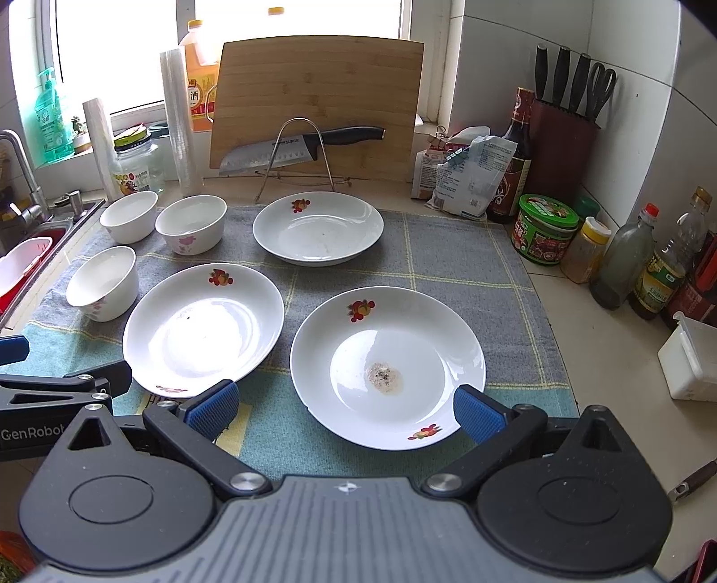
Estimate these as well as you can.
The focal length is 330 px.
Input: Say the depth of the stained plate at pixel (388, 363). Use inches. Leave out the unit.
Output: 12.7
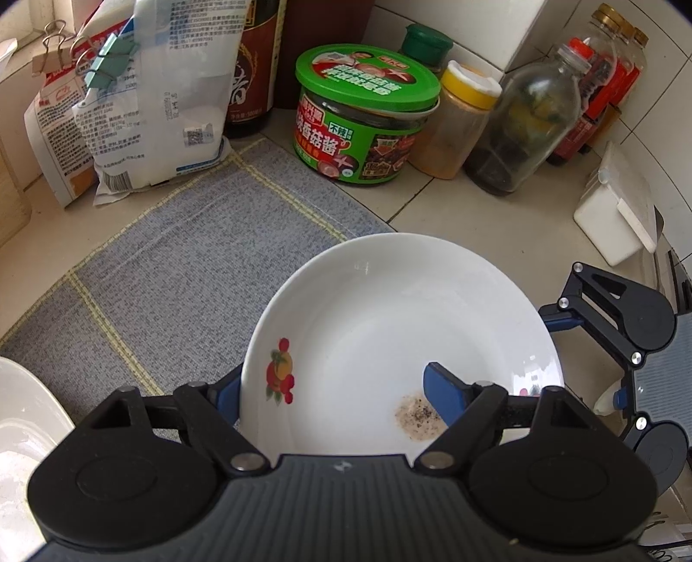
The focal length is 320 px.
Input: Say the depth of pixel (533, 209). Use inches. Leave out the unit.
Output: 11.3
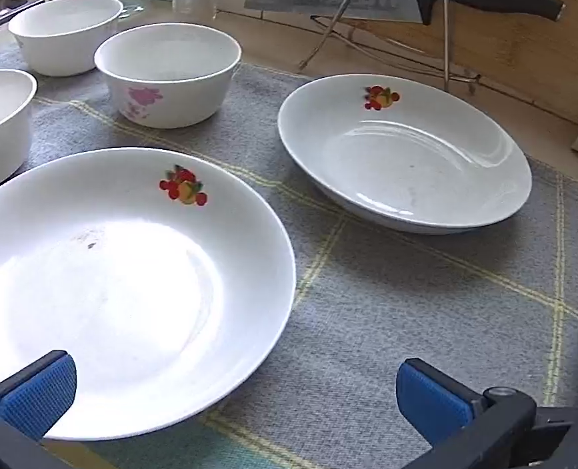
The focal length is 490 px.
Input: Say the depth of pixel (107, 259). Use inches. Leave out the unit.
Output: 10.0
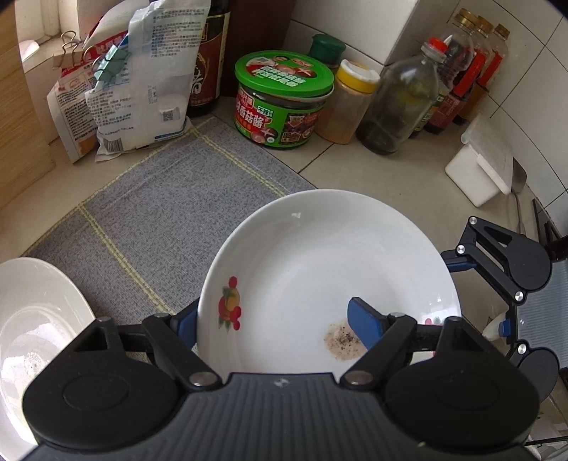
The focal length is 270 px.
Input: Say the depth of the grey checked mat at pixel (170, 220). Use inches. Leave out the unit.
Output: 8.3
